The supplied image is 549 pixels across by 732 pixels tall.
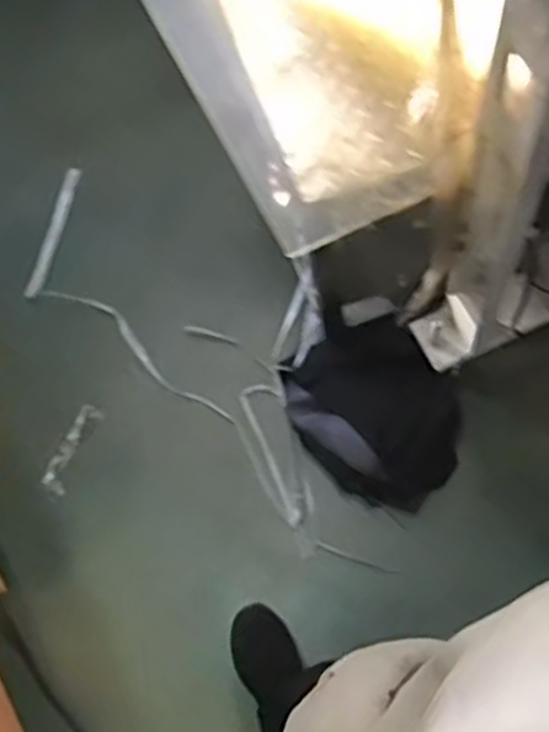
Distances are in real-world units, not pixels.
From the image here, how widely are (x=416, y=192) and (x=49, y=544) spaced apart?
851 mm

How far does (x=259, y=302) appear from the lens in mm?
1541

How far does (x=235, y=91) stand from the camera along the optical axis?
1133 millimetres

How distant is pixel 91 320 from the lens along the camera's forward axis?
1552 millimetres

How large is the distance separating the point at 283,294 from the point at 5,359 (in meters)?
0.518

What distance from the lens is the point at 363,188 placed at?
1.066 meters

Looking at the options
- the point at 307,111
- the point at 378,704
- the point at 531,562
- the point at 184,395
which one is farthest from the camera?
the point at 184,395

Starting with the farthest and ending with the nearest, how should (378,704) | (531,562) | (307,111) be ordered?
(531,562) → (307,111) → (378,704)

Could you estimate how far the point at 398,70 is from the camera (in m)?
1.140

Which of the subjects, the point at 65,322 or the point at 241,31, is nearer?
the point at 241,31

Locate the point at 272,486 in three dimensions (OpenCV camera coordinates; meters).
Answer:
(-0.001, 0.211, 1.390)

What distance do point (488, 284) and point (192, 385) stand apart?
0.592 metres

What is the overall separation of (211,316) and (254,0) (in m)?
0.545

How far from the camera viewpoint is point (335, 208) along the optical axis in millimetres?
1064

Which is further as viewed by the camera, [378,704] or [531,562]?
[531,562]

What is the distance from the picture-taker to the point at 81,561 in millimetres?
1380

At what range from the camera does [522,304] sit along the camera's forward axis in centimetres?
134.0

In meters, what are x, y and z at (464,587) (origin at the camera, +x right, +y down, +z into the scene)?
(0.312, 0.364, 1.268)

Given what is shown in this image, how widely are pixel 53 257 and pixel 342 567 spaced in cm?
80.6

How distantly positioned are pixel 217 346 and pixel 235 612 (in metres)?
0.490

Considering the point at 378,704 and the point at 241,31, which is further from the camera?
the point at 241,31

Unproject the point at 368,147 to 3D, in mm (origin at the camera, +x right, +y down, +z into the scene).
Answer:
(130, -294, 1093)

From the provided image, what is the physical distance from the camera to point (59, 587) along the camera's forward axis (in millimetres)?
1365
